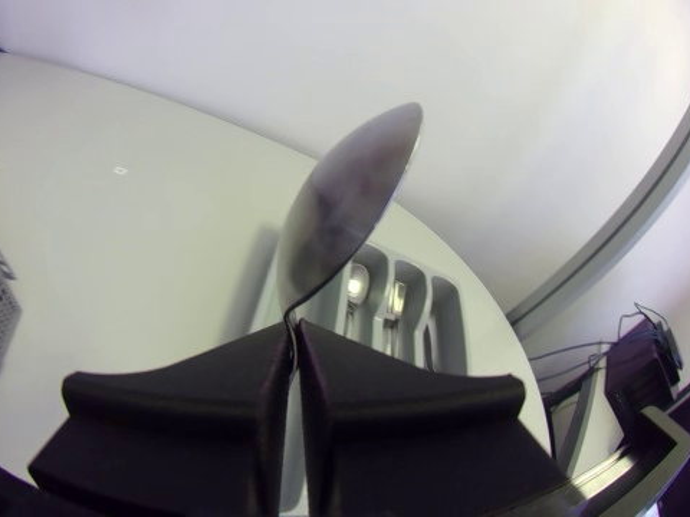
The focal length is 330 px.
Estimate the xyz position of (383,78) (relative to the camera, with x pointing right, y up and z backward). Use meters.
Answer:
(0.080, 0.329, -0.535)

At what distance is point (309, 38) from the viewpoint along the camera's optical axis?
1.599 ft

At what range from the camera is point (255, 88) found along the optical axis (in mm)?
559

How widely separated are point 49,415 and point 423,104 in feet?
2.345

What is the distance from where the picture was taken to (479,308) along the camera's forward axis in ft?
1.924

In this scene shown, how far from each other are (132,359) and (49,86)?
64.6cm

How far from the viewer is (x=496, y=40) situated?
0.453 m

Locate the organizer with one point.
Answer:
[449, 310]

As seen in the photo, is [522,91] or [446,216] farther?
[446,216]

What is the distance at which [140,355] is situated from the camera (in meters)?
0.263

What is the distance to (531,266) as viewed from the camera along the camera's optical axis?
2.682 ft

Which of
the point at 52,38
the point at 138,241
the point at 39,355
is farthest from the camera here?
the point at 52,38

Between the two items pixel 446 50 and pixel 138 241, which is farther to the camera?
pixel 446 50

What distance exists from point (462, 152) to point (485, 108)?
0.109m

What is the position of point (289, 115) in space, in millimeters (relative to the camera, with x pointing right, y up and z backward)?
(-104, 283, -597)

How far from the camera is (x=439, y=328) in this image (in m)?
0.478

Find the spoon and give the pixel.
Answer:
(347, 201)

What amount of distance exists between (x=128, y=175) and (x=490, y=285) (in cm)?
90.6

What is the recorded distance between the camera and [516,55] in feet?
1.521
